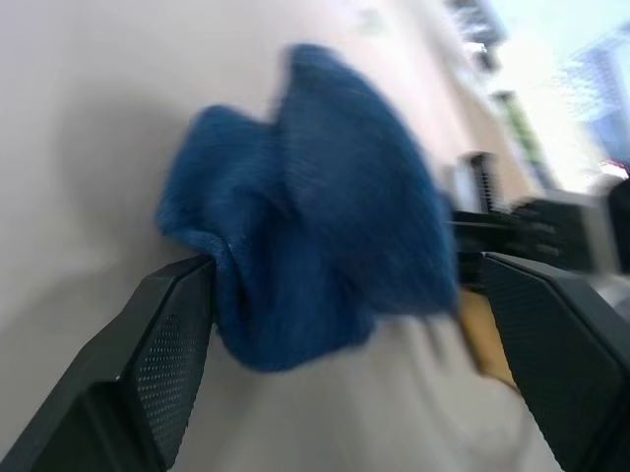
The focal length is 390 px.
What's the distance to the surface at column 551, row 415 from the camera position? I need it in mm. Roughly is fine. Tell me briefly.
That's 72 mm.
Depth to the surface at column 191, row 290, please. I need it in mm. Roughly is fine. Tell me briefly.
Close to 82 mm.
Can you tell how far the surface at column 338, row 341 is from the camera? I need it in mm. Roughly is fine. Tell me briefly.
About 98 mm from the camera.
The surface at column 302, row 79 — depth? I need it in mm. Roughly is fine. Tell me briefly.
Looks like 98 mm.
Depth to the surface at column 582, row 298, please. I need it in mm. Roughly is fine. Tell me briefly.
Close to 70 mm.
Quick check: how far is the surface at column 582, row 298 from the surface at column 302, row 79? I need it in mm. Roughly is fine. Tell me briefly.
Close to 78 mm.
